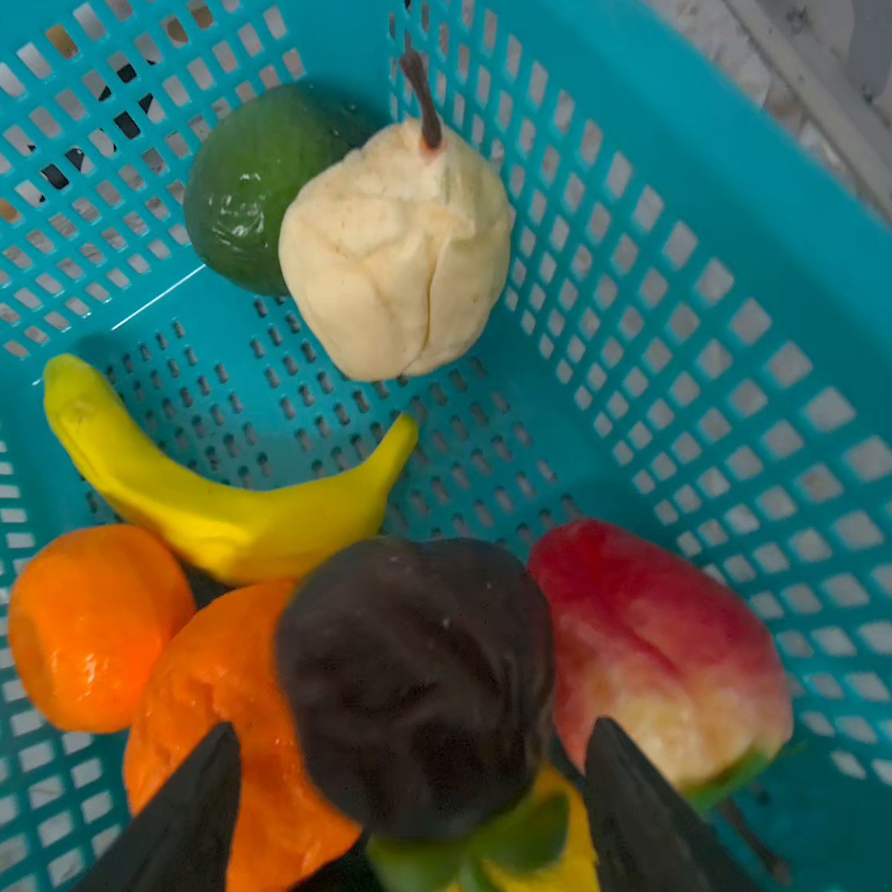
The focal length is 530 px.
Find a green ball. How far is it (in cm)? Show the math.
Pixel: (250, 182)
Endpoints: (216, 271), (320, 84)
Size in the image = sqrt((320 - 216)^2 + (271 - 84)^2) = 214 px
Real size: about 7.2 cm
Distance = focal length * real size / size in the image = 530 * 7.2 / 214 = 17.8 cm
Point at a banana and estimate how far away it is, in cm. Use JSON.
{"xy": [209, 509], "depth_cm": 17.2}
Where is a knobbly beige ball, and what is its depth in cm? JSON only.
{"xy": [398, 247], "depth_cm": 13.8}
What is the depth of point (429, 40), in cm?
16.0
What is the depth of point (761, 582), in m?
0.137
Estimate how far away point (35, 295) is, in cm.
21.7
